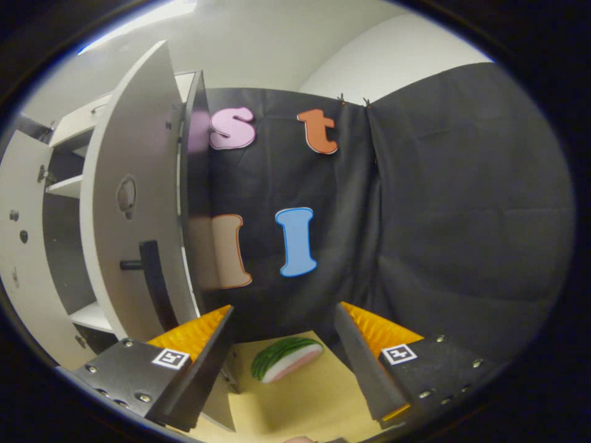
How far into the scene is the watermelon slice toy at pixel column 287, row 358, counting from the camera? 50.1 centimetres.
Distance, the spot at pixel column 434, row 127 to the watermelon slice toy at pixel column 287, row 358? 116.3 centimetres.
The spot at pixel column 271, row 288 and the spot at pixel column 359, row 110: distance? 117.1 centimetres.
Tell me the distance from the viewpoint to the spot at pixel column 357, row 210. 86.2 centimetres.
